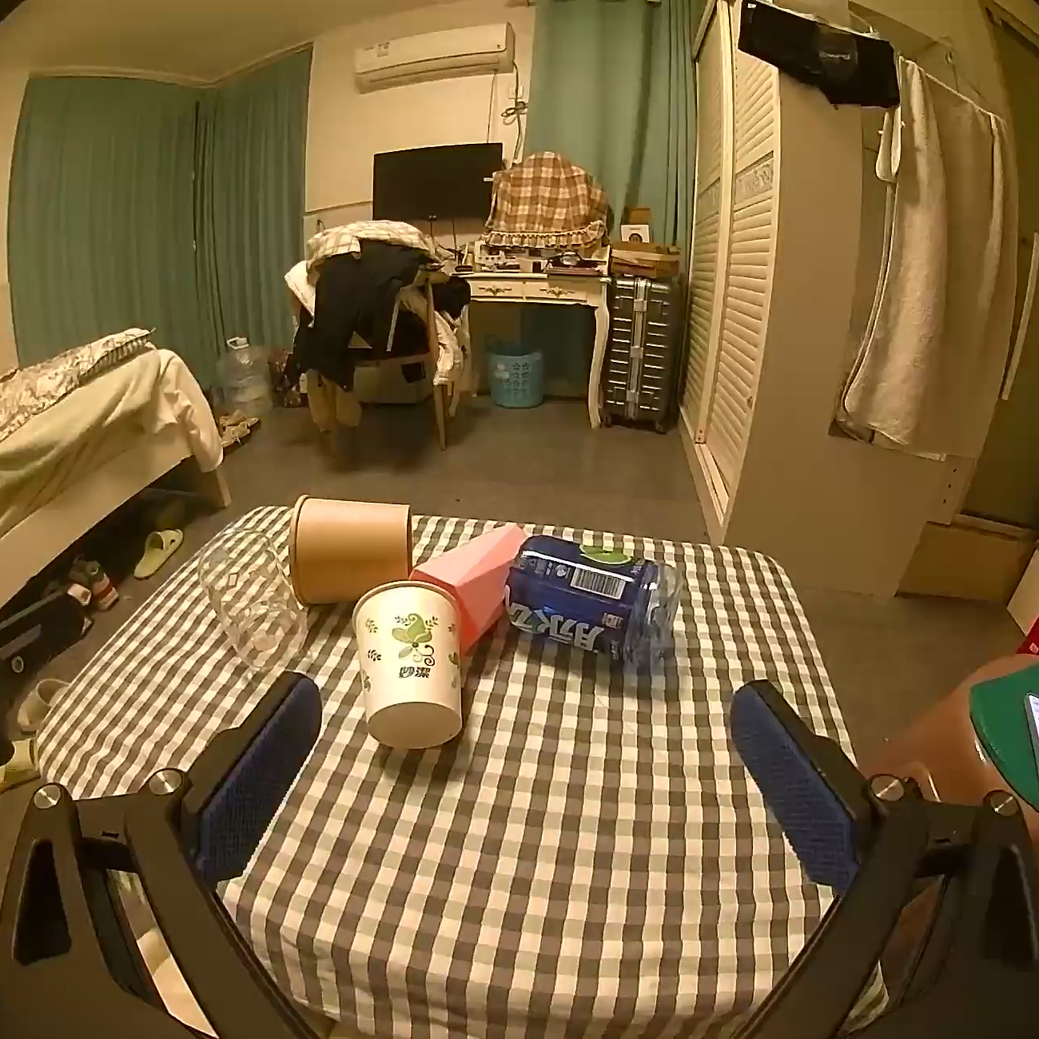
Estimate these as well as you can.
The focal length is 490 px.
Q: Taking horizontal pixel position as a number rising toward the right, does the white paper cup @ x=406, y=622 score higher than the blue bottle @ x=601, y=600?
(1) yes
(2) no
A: (2)
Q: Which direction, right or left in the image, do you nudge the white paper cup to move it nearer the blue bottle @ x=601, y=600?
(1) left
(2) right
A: (2)
